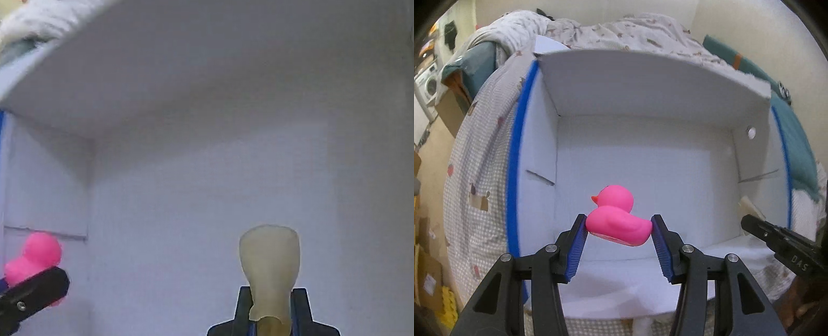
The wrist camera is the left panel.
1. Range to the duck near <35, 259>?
18.9 centimetres
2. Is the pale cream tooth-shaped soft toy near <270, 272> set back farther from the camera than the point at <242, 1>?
no
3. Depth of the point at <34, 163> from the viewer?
29.4 centimetres
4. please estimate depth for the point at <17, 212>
26.5 centimetres
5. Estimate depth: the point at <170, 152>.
28.8 centimetres
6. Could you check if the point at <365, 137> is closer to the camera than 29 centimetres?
yes
